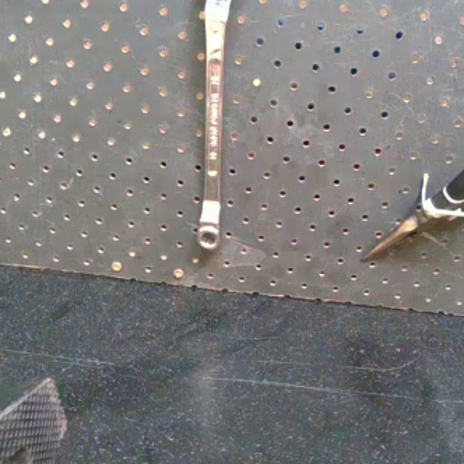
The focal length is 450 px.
Prompt: how far sideways is the long silver wrench from the tool tip
A rough figure will do.
Response: Left by 2 inches.

Prompt: In the wrist view, how should the gripper be shifted to sit in line with the pegboard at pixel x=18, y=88? A rough figure will do.
Response: Left by 8 inches and up by 1 inch.

Prompt: Would the hand remain short of the pegboard following a 6 inches forward move along its axis? Write 1 for yes and 0 for no.
Response: 1

Prompt: Point the gripper at the long silver wrench: going by the camera picture, up or down?
Response: Up.

Prompt: In the approach direction, what's the distance between the fingertips and the long silver wrench? A rough figure will do.
Response: 9 inches.

